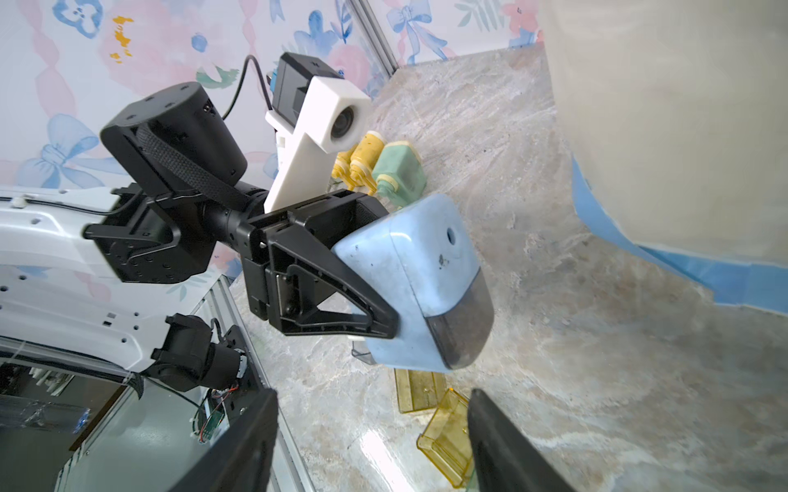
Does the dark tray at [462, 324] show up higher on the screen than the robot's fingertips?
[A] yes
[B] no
A
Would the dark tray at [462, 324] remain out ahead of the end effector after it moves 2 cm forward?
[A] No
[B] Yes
B
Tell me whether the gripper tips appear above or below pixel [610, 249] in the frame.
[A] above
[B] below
B
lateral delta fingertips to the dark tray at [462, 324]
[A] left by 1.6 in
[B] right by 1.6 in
B
